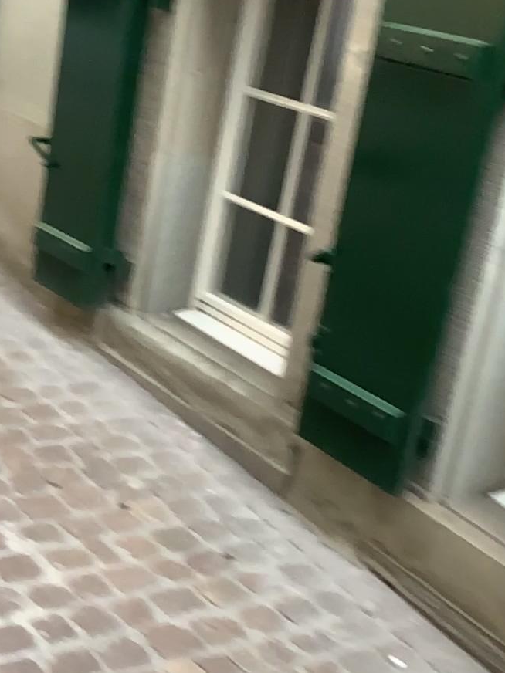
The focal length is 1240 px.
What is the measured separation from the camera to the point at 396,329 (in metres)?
2.53

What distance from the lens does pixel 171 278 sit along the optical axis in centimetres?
349

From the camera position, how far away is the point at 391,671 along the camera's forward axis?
233cm

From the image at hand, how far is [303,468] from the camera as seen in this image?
2885 mm

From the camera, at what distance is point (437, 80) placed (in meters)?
2.44

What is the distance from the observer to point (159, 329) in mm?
3454

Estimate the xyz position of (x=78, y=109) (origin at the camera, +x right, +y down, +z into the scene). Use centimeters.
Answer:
(-48, -62, 341)

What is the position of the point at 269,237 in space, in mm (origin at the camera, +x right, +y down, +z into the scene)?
(47, -277, 3483)

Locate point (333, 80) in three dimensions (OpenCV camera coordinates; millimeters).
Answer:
(223, -710, 3482)

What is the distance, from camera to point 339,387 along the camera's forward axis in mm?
2731

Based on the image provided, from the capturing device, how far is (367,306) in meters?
2.56

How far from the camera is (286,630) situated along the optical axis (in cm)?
239
